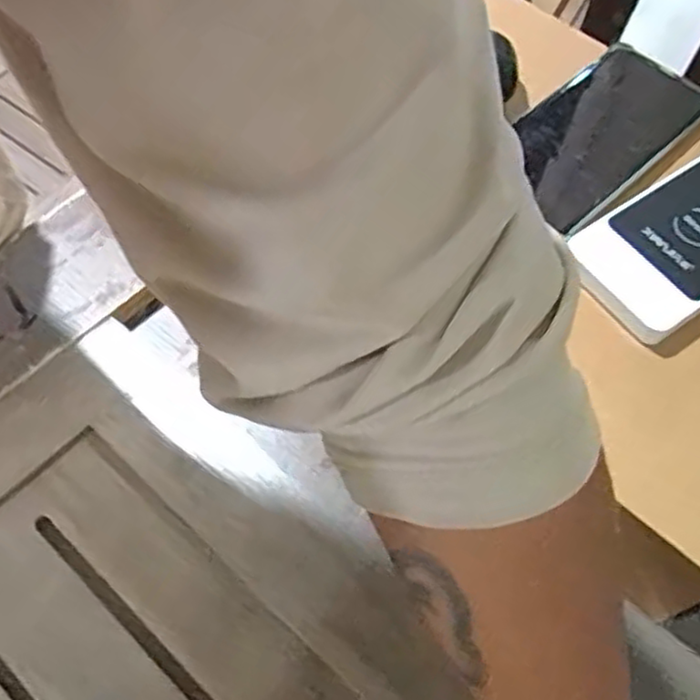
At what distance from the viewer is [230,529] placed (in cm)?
38.6

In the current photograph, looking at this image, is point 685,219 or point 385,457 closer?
point 385,457

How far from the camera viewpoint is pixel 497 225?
158 mm

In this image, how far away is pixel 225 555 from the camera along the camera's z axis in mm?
380

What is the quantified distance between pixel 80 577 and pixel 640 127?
42.0 centimetres

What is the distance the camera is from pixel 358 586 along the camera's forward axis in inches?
14.59

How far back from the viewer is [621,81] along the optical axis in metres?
0.437

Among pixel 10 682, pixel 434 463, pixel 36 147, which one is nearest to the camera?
pixel 434 463

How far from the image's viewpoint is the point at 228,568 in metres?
0.378

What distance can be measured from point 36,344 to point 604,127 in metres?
0.376

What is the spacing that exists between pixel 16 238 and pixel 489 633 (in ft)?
1.339

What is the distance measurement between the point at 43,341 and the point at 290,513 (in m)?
0.186

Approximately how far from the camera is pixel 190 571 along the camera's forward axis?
0.380 m

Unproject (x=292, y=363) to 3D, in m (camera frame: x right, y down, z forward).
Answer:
(-0.013, 0.003, 0.162)

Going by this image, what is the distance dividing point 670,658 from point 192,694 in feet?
0.803

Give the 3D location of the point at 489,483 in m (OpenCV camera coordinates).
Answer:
(0.037, 0.035, 0.187)

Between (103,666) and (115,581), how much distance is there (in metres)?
0.042

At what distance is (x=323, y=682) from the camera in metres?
0.351

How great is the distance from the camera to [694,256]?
1.199 ft

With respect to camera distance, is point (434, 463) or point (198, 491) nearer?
point (434, 463)

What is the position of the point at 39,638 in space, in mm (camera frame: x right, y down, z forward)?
(-158, 148, 368)

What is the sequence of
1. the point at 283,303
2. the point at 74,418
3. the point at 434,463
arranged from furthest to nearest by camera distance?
the point at 74,418 > the point at 434,463 > the point at 283,303
